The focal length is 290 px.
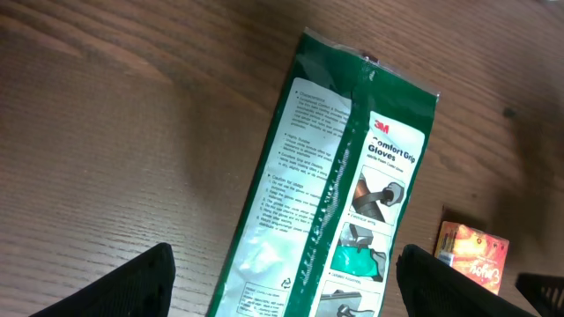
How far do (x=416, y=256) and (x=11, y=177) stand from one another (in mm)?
235

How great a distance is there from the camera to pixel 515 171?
11.55 inches

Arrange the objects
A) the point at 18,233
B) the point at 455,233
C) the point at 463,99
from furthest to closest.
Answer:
the point at 463,99
the point at 455,233
the point at 18,233

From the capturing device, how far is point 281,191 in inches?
8.51

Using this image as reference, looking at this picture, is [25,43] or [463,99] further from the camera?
[463,99]

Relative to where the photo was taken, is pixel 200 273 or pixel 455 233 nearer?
pixel 200 273

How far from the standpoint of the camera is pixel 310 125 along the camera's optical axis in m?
0.22

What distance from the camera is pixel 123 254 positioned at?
197 mm

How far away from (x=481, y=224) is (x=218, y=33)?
0.30 metres

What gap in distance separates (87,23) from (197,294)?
207 millimetres

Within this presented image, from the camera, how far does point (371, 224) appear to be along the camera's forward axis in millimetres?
231

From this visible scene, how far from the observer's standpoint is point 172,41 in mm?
209

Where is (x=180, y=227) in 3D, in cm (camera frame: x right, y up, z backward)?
(-7.5, -4.9, -20.7)

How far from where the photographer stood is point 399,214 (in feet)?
0.81

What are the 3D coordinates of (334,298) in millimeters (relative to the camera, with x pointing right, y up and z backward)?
(40, -110, -224)

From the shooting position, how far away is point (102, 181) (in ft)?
0.64

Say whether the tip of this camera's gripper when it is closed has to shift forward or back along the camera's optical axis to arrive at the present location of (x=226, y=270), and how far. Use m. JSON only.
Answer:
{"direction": "forward", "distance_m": 0.112}

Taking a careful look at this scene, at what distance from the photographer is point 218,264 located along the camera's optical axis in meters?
0.21

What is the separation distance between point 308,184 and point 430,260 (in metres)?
0.14

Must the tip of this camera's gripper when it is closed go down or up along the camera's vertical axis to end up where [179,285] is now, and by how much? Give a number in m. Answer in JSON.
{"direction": "down", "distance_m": 0.058}

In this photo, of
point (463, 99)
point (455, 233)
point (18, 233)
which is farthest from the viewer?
point (463, 99)

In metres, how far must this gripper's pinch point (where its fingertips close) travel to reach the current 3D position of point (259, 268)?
0.12

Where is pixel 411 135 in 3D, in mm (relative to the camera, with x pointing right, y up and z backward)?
(113, 21, -251)

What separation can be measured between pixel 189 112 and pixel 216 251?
105 mm

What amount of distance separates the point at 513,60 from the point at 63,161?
416 millimetres

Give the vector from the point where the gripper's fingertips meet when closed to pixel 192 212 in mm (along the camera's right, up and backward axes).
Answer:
(-66, -5, -114)

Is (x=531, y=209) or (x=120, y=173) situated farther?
(x=531, y=209)
